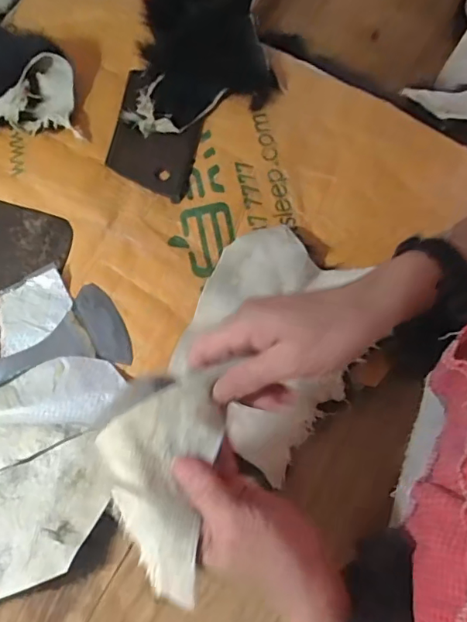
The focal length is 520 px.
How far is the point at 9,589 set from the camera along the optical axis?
395 mm

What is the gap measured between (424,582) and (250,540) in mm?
103

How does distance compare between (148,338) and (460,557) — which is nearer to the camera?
(460,557)

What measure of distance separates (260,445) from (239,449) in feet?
0.063

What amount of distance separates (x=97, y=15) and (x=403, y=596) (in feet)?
2.208

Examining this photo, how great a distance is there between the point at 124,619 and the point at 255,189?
1.404 feet

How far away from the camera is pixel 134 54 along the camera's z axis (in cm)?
61.3

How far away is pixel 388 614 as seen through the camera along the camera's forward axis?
34.9 cm

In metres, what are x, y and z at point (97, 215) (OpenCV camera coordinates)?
(-0.143, -0.098, 0.541)

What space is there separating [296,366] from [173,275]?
0.702ft

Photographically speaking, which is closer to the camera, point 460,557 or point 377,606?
point 460,557

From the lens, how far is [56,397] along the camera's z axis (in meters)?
0.452

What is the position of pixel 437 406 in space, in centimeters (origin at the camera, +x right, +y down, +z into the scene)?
(14.4, 6.9, 38.1)

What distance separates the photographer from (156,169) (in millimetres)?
573

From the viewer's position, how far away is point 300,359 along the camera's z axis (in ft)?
1.106

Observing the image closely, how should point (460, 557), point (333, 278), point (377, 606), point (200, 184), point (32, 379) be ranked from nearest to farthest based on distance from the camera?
point (460, 557), point (377, 606), point (32, 379), point (333, 278), point (200, 184)

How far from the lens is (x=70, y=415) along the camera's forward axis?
45.1 centimetres

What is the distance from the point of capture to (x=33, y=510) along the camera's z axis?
42.5 centimetres

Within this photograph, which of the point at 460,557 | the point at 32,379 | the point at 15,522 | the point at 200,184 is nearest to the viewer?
the point at 460,557

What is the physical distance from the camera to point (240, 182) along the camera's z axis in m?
0.569

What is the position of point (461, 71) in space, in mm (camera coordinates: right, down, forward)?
(260, -273, 648)

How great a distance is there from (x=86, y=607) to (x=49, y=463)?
12.5 cm

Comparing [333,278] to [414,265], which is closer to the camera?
[414,265]
